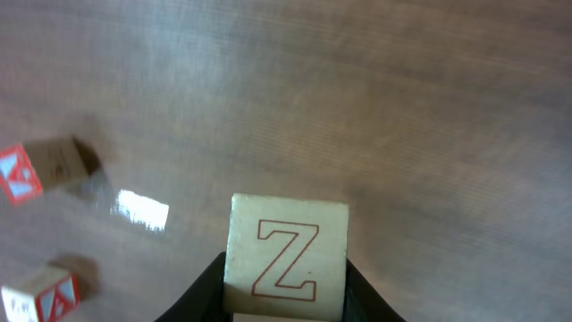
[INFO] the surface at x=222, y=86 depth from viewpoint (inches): 5.9
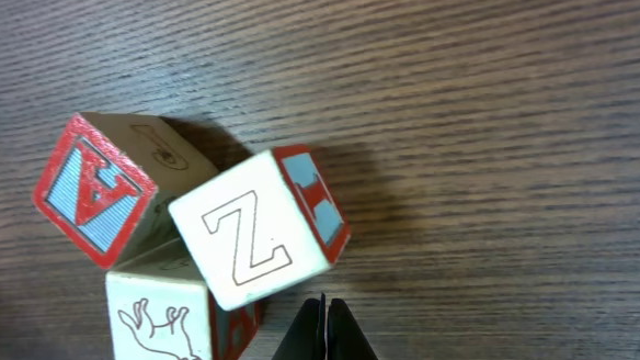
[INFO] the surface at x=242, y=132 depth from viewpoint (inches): 4.3
